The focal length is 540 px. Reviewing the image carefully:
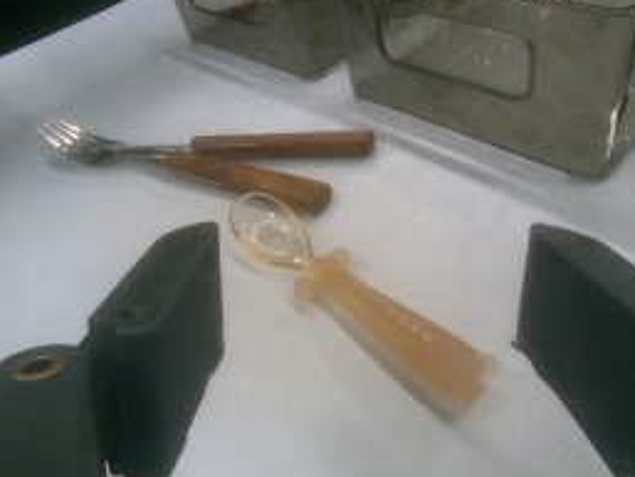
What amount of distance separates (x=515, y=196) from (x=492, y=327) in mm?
69

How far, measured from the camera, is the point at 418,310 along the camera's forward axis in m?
0.202

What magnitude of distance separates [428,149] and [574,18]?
9.4 centimetres

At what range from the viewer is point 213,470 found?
175 millimetres

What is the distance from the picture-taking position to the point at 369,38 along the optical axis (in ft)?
0.887

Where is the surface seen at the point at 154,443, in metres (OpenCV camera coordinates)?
(-0.021, 0.027, 0.071)

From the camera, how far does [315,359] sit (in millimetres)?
196

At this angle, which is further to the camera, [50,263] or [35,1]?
[35,1]

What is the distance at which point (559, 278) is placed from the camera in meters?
0.088

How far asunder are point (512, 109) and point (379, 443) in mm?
150

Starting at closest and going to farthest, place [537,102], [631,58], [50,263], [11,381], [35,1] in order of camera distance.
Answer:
[11,381] < [631,58] < [537,102] < [50,263] < [35,1]

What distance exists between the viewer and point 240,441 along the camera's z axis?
0.590 feet

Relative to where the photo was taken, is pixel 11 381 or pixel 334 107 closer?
pixel 11 381

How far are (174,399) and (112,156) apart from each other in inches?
10.75

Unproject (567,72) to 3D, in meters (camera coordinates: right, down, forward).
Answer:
(0.095, -0.063, 0.201)

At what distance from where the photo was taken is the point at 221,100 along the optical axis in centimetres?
34.4

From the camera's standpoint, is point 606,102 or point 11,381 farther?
point 606,102

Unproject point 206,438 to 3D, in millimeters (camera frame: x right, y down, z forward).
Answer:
(-37, 67, 183)

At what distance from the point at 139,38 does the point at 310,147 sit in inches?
10.09

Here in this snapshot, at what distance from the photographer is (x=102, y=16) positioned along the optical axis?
0.504 meters

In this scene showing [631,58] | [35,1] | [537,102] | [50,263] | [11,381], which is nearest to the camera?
[11,381]

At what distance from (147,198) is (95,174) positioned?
0.050 m

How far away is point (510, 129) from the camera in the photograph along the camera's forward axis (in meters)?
0.239
